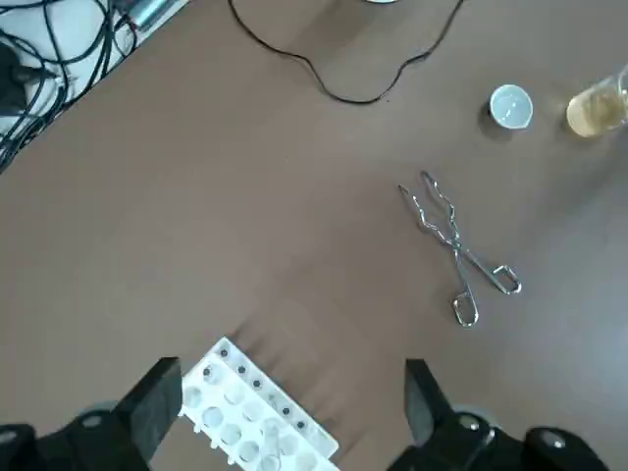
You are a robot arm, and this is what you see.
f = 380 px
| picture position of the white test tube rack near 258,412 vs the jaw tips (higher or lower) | lower |
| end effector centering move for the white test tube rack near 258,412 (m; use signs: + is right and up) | -0.060, -0.176 |
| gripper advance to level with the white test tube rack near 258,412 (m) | 0.250 |
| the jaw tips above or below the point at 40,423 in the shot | above |
